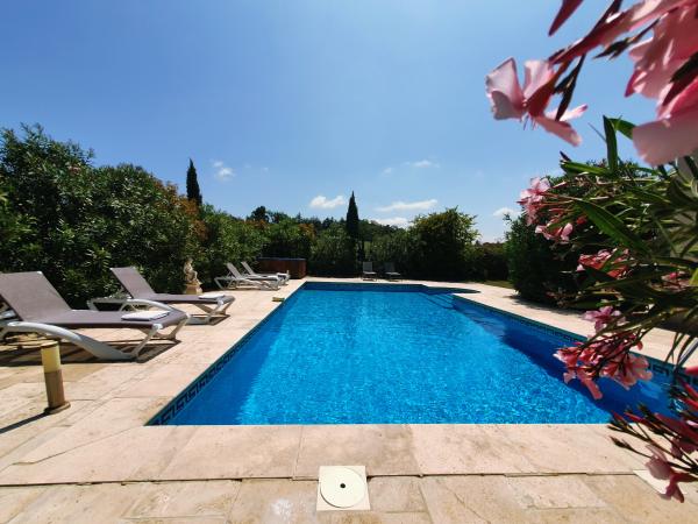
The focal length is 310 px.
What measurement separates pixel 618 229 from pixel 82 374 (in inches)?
208

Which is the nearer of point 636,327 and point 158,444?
point 636,327

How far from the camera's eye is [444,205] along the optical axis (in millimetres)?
17797

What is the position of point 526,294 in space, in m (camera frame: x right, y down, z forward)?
(6.13, 1.10, 10.79)

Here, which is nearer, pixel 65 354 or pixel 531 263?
pixel 65 354

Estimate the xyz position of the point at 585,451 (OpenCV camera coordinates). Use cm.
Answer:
(197, 157, 260)

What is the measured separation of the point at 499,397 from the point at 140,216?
9312 mm

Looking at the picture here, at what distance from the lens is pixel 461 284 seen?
15.6 m

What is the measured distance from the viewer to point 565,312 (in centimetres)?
871

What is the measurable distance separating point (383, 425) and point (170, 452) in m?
1.80

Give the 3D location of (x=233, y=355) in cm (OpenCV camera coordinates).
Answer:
(-195, 158, 526)

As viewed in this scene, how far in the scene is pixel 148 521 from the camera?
1.87 metres

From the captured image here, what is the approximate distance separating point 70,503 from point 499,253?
19.6 metres

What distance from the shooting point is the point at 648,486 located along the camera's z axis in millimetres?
2203

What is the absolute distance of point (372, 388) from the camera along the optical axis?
4.86m

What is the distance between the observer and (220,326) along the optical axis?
637 cm

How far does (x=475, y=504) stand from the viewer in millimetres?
2021

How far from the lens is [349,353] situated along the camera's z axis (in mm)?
6395

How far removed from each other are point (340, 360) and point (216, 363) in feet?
7.68

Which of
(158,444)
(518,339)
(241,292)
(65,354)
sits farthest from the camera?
(241,292)

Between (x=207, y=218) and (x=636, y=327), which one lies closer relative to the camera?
(x=636, y=327)

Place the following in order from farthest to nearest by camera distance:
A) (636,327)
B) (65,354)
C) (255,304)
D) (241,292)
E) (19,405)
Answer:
(241,292) > (255,304) > (65,354) > (19,405) > (636,327)

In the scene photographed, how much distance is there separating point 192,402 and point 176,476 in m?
1.72
